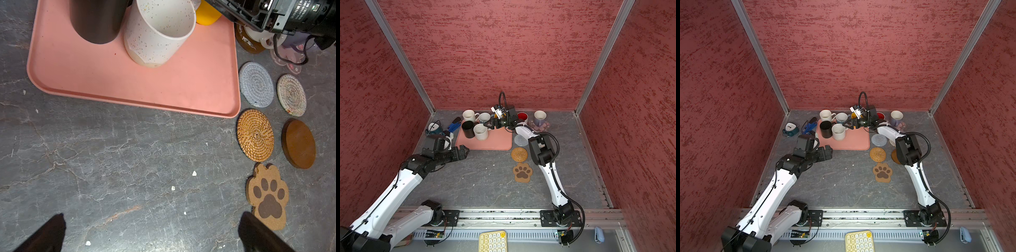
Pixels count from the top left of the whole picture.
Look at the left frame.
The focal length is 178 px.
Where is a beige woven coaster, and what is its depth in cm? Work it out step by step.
Pixel: (291, 95)
Opposite edges: (284, 74), (298, 116)
Apparent size = sqrt((298 - 284)**2 + (116 - 74)**2) = 44 px
True size ~ 10.6 cm
Depth = focal length * true size / apparent size = 178 * 10.6 / 44 = 42.9 cm
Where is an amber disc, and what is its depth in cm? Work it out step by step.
Pixel: (298, 143)
Opposite edges: (297, 119), (300, 168)
Apparent size = sqrt((300 - 297)**2 + (168 - 119)**2) = 49 px
True size ~ 11.1 cm
Depth = focal length * true size / apparent size = 178 * 11.1 / 49 = 40.3 cm
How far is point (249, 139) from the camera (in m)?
0.377
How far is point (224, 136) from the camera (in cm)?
35.9
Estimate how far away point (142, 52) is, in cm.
28.2
